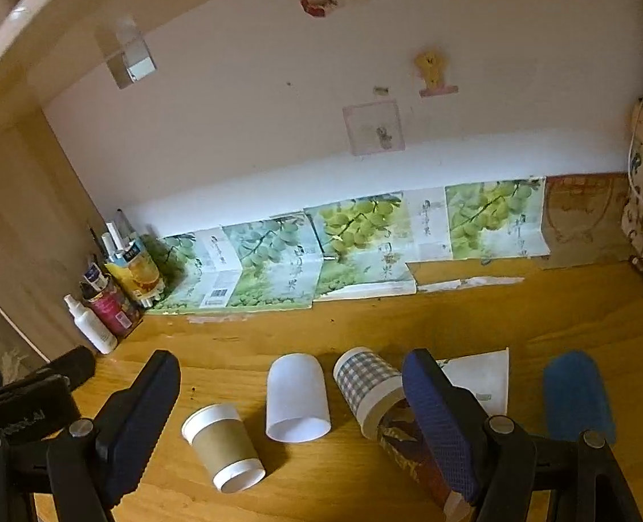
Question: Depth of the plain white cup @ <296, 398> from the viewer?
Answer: Maybe 331 mm.

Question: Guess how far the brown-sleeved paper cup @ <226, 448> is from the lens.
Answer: Looks like 301 mm.

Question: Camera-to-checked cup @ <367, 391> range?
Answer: Its depth is about 308 mm.

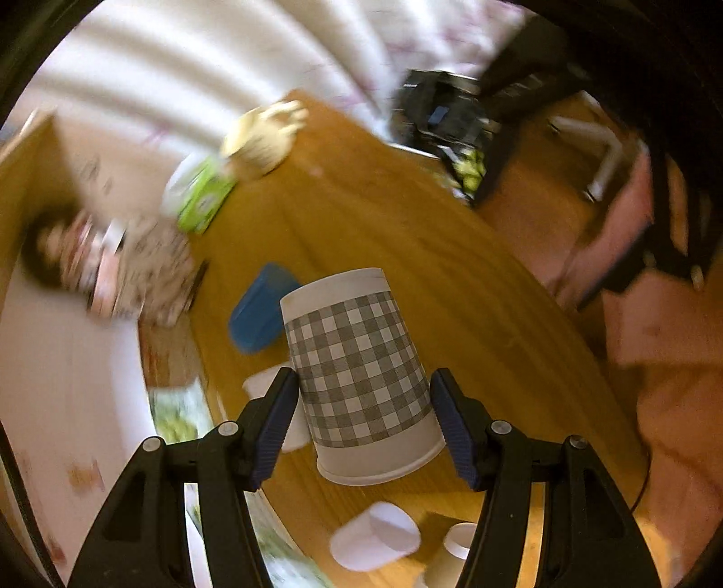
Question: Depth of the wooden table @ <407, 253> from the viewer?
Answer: Maybe 268 mm.

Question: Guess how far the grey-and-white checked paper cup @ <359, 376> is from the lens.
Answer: Looks like 99 mm.

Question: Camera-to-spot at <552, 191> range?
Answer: Its depth is about 780 mm.

